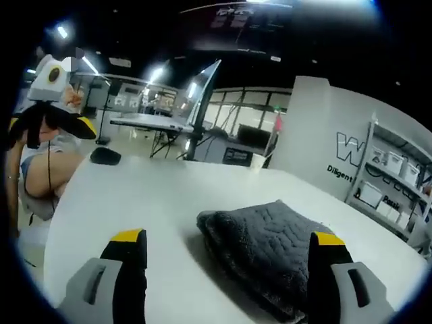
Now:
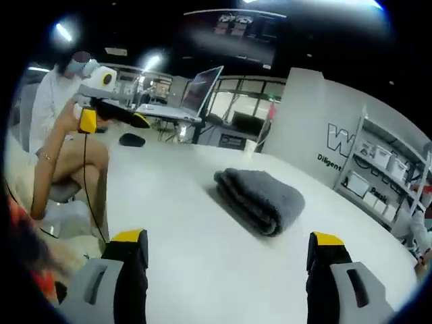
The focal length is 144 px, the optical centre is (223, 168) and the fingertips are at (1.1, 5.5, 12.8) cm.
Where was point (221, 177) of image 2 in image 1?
[206, 227]
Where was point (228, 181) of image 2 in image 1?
[217, 237]
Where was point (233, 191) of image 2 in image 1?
[226, 256]
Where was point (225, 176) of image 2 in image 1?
[212, 226]
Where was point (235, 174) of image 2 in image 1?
[229, 223]
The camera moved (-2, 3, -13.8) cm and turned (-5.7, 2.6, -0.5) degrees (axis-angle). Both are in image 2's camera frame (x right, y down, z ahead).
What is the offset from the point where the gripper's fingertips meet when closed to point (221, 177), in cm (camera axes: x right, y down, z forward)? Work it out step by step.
In image 1: (206, 227)
Lens distortion: small
Without the rotation = (206, 227) rotated by (5.7, -2.6, 0.5) degrees = (200, 211)
Parallax in y = 211 - 177 = 34 px
Pixels from centre = 211 - 168 = 43 px
Depth = (focal length * move down - pixels from centre * move ahead) / parallax = (144 * 3 - 43 * (-13.8)) / 34 = (432 - (-593.4)) / 34 = 1025.4 / 34 = 30.2 cm
Right of the camera ~ -0.6 cm
Down from the camera ~ 2.0 cm
Offset = (right, down, depth) - fingertips = (-0.6, 2.0, 30.2) - (1.1, 5.5, 12.8) = (-1.7, -3.5, 17.4) cm
Between the fingers? no
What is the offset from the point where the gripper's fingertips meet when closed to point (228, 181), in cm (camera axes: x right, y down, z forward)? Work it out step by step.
In image 1: (217, 237)
Lens distortion: small
Without the rotation = (217, 237) rotated by (5.7, -2.6, 0.5) degrees = (210, 220)
Parallax in y = 220 - 181 = 39 px
Pixels from centre = 220 - 168 = 52 px
Depth = (focal length * move down - pixels from centre * move ahead) / parallax = (144 * 3 - 52 * (-13.8)) / 39 = (432 - (-717.6)) / 39 = 1149.6 / 39 = 29.5 cm
Right of the camera = (x - centre x) * depth / focal length = (228 - 223) * 29.5 / 144 = 1.0 cm
Down from the camera = (y - centre y) * depth / focal length = (181 - 168) * 29.5 / 144 = 2.7 cm
Offset = (right, down, depth) - fingertips = (1.0, 2.7, 29.5) - (1.1, 5.5, 12.8) = (-0.1, -2.8, 16.7) cm
Between the fingers? no
